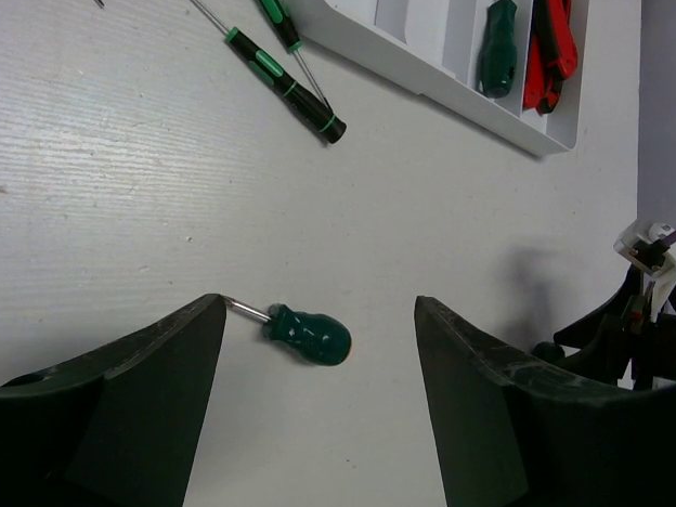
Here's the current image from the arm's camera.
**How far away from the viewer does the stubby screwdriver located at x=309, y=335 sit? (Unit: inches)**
The depth is 10.9 in.

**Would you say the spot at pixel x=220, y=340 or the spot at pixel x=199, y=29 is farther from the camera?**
Farther: the spot at pixel x=199, y=29

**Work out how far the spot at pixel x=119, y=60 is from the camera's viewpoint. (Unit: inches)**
It's 9.3 in away.

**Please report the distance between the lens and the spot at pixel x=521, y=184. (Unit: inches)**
It's about 18.2 in away.

